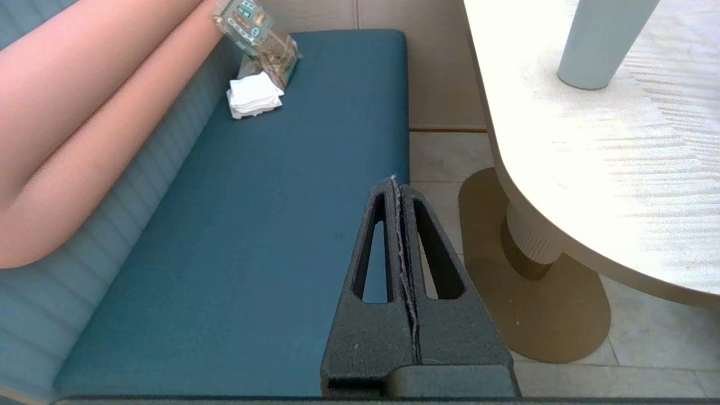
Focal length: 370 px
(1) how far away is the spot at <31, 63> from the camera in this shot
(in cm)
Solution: 46.5 centimeters
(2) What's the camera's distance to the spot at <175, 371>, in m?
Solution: 0.520 meters
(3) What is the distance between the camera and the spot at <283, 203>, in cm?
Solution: 72.8 centimeters
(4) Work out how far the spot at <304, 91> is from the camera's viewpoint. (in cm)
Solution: 100.1 centimeters
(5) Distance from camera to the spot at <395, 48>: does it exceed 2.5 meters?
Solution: nope
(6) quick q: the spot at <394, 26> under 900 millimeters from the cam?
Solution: nope
